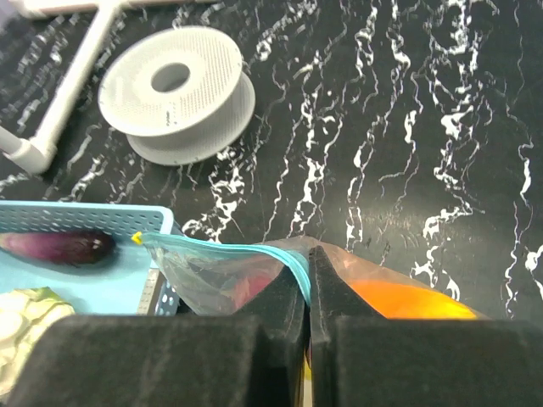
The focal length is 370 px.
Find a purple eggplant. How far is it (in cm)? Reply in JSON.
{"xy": [61, 248], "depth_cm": 41.3}
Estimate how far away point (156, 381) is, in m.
0.031
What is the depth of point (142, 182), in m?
0.498
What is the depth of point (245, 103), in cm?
53.0
